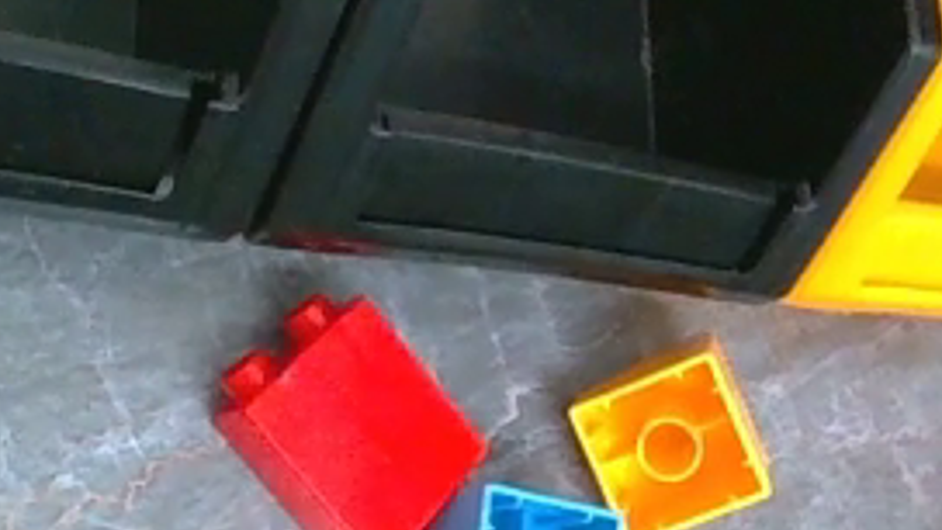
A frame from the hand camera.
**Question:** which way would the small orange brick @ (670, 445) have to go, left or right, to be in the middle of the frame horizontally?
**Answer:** left

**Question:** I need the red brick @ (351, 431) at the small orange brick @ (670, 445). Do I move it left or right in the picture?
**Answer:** right

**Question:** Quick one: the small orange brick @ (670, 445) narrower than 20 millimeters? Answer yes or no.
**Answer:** no

